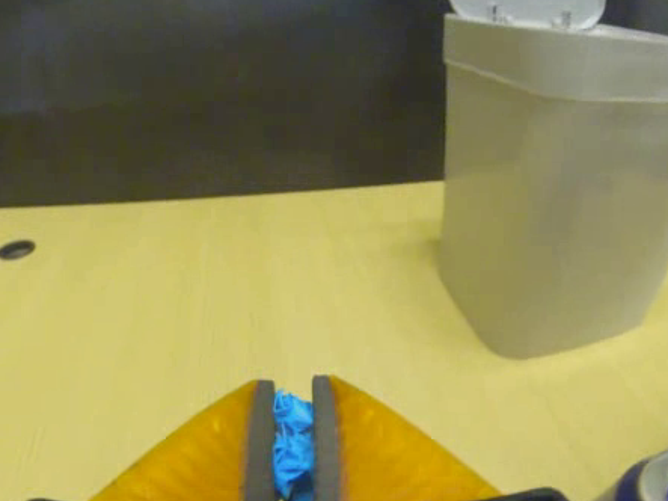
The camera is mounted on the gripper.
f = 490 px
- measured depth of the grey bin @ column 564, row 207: 13.4 inches.
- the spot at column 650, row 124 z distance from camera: 12.3 inches.
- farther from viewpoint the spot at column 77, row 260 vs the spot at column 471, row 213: The spot at column 77, row 260.
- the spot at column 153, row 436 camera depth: 13.2 inches.
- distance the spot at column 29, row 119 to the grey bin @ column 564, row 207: 29.7 inches.
